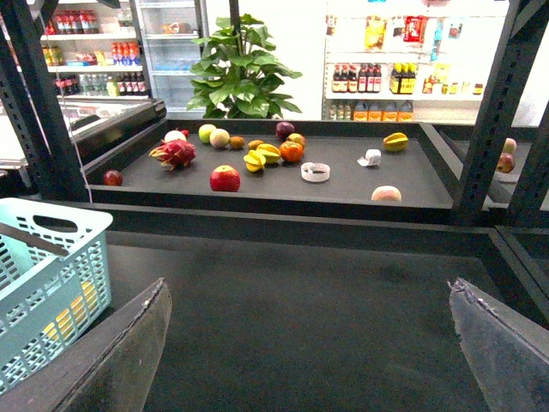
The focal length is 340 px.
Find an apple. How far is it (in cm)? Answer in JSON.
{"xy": [224, 178], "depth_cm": 104.8}
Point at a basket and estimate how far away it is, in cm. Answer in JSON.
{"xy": [54, 295], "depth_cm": 50.1}
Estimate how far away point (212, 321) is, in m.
0.638
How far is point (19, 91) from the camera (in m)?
0.785
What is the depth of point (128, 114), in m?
1.356
